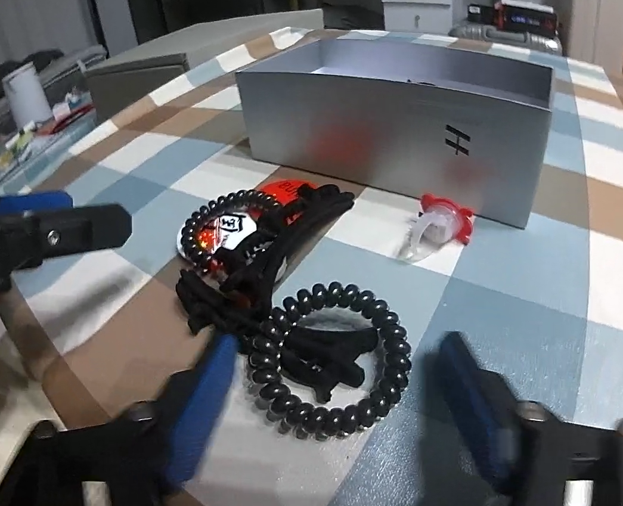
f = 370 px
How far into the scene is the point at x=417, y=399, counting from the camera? 0.111 m
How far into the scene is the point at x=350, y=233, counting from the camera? 0.176 m
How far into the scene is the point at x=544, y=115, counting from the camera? 0.121 m
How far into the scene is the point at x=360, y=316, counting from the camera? 0.139 m
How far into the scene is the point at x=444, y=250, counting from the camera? 0.159 m
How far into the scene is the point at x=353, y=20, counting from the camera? 1.724 m
